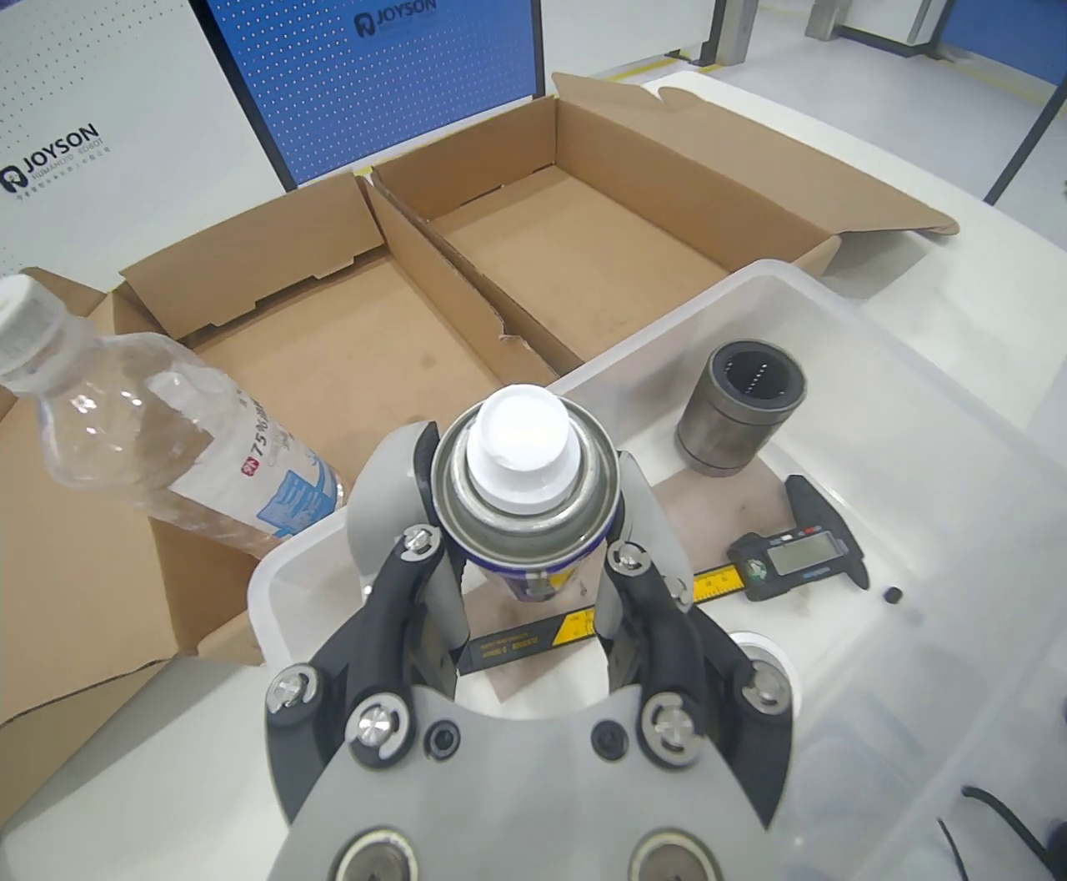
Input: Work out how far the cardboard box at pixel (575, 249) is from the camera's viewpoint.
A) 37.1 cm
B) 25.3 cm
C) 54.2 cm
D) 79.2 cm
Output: A
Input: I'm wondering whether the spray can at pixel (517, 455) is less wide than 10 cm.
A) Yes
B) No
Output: A
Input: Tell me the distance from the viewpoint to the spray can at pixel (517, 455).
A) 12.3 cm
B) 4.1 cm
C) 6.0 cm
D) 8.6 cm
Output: D
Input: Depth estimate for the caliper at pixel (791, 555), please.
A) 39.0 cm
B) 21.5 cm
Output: B
